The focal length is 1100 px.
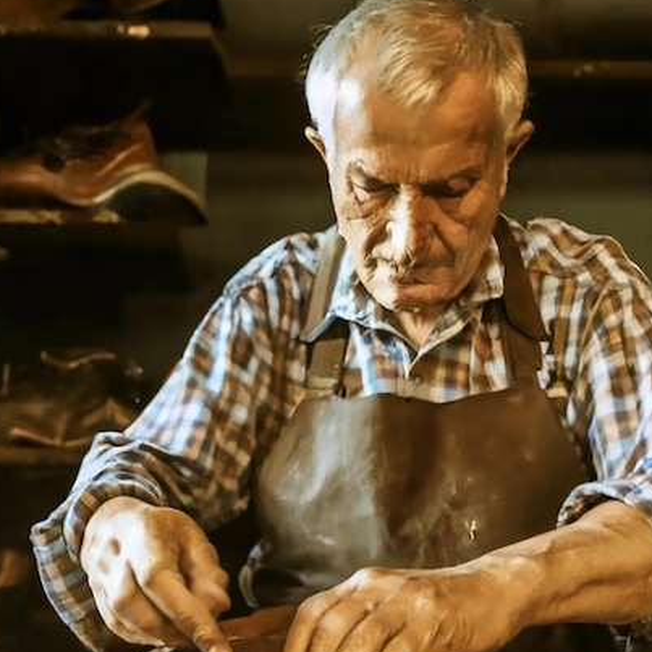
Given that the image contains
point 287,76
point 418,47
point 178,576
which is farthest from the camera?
point 287,76

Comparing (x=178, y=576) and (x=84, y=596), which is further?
(x=84, y=596)

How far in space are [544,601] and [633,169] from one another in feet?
4.12

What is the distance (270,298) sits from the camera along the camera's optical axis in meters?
1.39

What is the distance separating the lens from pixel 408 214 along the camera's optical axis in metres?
1.18

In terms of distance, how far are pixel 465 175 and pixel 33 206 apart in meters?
0.82

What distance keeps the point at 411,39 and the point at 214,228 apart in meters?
0.94

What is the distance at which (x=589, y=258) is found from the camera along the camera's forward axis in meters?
1.36

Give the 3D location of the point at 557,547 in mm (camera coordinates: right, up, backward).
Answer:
(211, -202, -992)

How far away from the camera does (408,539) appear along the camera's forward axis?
4.04 feet

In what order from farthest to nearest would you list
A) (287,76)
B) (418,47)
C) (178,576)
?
(287,76) > (418,47) > (178,576)

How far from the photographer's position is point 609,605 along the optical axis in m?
1.02

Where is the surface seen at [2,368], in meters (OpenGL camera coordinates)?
(-0.57, -0.08, -1.96)

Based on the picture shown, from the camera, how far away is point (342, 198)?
122 cm

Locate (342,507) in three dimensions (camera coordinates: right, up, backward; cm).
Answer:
(2, -21, -126)

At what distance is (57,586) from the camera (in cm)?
116

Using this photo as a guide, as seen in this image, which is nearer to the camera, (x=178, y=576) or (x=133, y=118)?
(x=178, y=576)

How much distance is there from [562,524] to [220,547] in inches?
33.1

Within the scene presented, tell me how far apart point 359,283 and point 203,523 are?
351mm

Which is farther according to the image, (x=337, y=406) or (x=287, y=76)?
(x=287, y=76)

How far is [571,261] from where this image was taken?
1.36m

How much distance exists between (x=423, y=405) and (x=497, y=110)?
1.12ft

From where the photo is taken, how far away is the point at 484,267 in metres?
1.32
